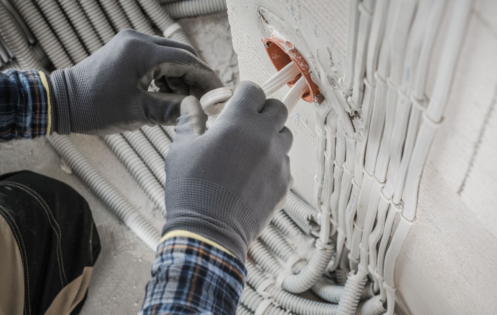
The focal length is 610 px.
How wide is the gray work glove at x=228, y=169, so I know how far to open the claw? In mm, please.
Approx. 107 millimetres

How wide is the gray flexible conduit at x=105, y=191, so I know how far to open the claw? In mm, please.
Approx. 26 millimetres

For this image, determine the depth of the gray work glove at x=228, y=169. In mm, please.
Approx. 512 millimetres

